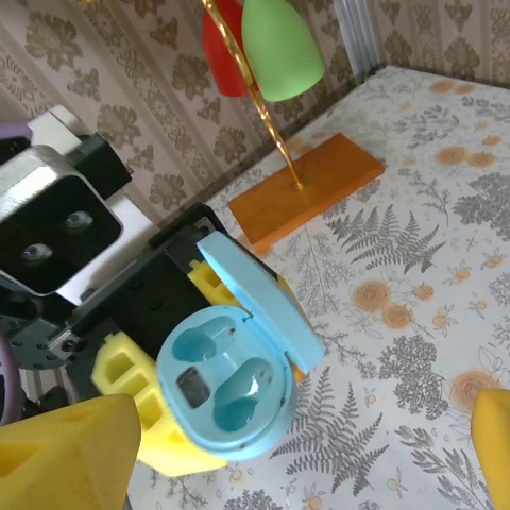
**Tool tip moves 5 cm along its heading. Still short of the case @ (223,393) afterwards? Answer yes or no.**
no

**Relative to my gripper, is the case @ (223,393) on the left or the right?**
left

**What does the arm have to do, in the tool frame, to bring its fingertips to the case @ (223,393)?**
left: 2.6 cm, then down: 2.7 cm, then forward: 3.4 cm

